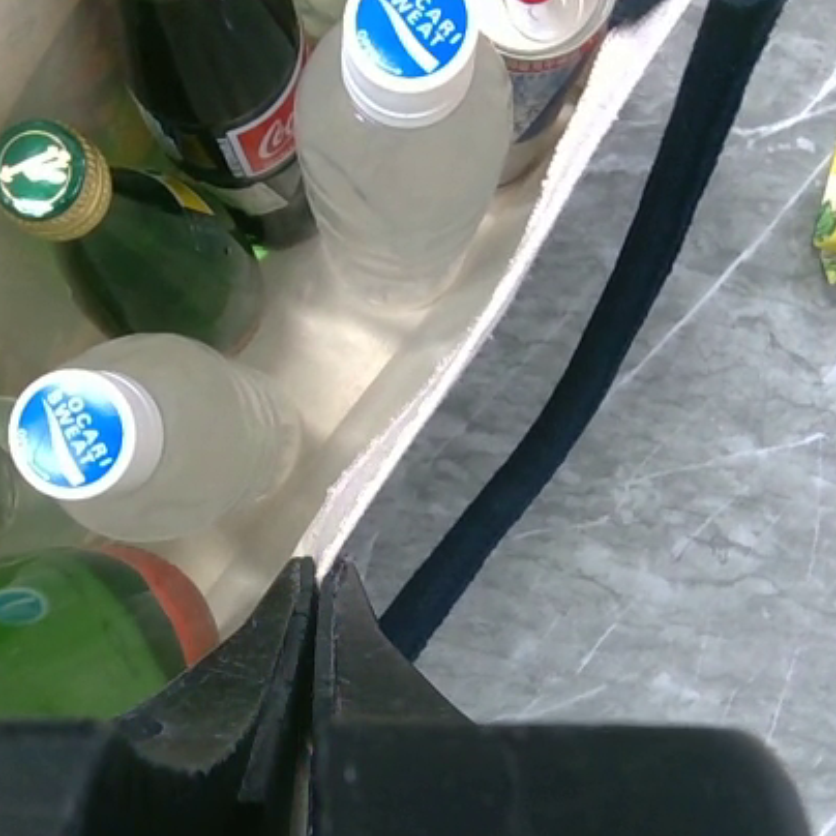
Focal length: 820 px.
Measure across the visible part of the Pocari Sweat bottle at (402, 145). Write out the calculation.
Actual span ≈ 5.8 cm
Edges: (299, 145), (508, 145)
Apparent span = 508 − 299 = 209 px
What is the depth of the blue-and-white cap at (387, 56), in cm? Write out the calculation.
Actual span ≈ 2.9 cm
Edges: (342, 56), (472, 56)
Apparent span = 472 − 342 = 130 px
Distance = focal length × actual span / apparent span = 820 × 2.9 / 130 = 18.3 cm
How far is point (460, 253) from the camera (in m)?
0.301
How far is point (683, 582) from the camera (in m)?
0.383
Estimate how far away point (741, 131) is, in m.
0.373
